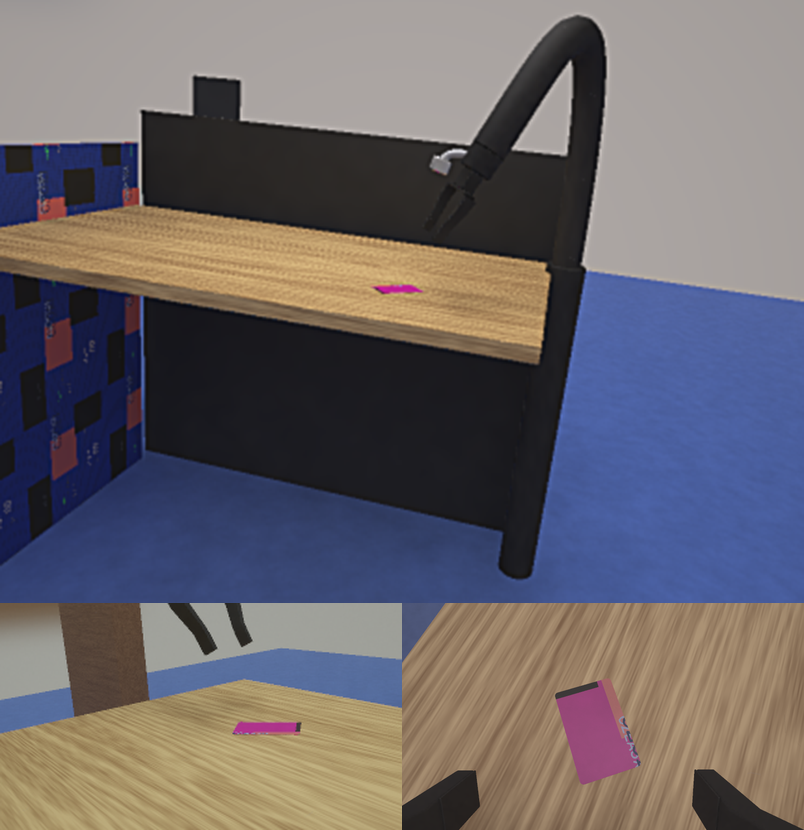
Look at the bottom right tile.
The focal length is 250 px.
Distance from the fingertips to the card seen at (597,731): 4.5 inches.
